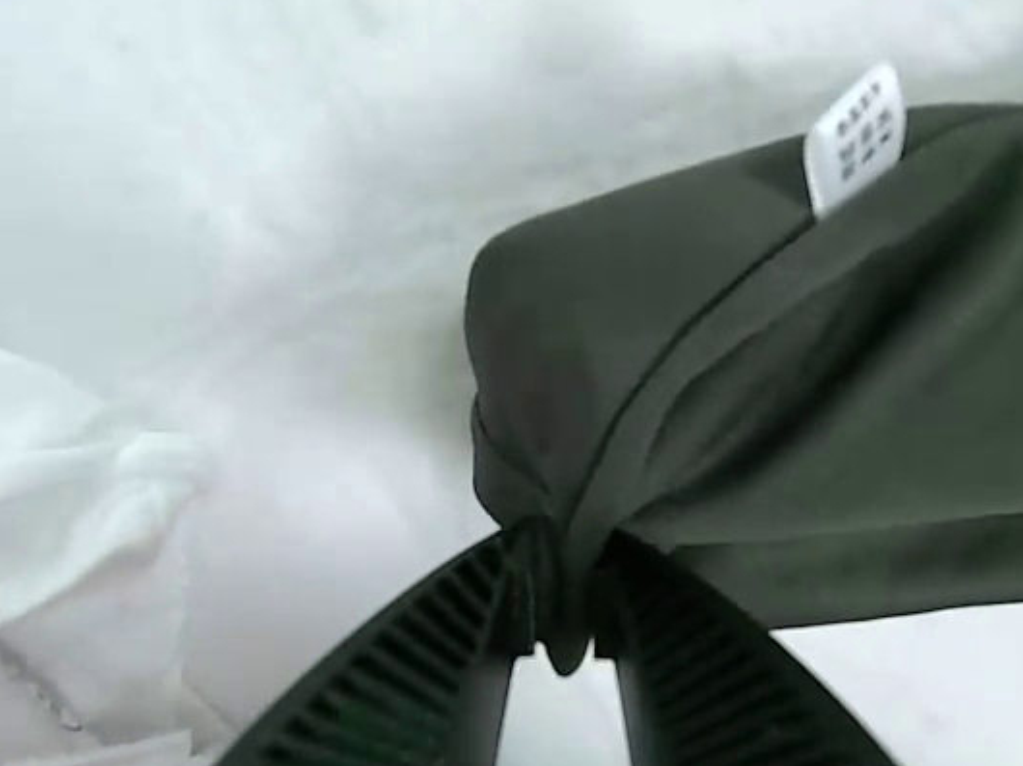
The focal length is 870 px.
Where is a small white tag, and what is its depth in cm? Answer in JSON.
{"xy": [856, 141], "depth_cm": 13.5}
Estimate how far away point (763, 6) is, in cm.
14.1
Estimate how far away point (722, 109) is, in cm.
14.8
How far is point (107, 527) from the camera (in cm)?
15.7
